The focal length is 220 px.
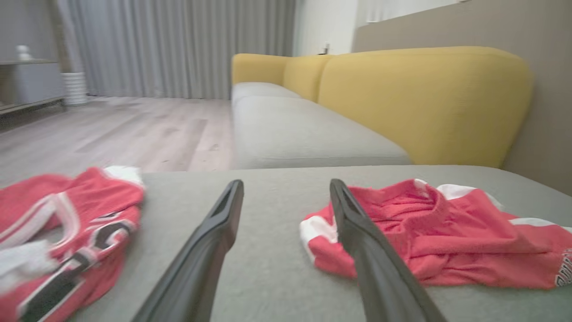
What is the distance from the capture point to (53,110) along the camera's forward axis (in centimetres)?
220.1

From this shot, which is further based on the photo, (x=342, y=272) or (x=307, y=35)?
(x=307, y=35)

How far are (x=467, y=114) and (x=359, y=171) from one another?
1.480ft

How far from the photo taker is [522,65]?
604 mm

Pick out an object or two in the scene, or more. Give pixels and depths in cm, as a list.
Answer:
- garment (424, 233): 23.6 cm

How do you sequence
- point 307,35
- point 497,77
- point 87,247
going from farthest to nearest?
point 307,35 > point 497,77 > point 87,247

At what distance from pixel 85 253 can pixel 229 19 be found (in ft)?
12.18

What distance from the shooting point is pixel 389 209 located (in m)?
0.28

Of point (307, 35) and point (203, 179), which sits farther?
point (307, 35)

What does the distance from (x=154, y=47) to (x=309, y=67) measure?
251.8cm

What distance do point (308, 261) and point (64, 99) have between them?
331.3cm

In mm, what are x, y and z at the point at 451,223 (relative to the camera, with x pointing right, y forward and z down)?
(185, 238, 60)

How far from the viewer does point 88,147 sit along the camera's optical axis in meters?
1.41

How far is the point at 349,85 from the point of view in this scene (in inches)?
47.72

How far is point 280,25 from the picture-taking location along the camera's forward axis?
326.0cm

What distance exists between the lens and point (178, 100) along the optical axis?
10.370ft

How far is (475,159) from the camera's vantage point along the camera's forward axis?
2.269 feet

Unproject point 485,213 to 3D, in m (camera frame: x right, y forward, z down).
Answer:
(0.222, 0.235, 0.048)
